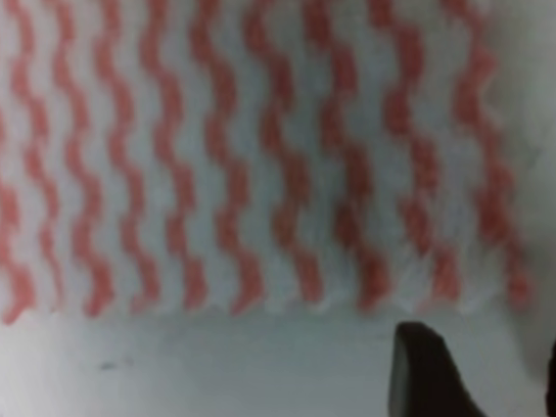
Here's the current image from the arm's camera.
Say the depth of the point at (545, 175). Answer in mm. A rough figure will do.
125 millimetres
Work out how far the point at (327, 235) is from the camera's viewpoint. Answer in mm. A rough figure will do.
141 millimetres
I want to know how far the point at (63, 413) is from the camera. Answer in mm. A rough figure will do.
175 millimetres
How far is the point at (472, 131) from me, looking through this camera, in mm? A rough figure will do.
129 millimetres
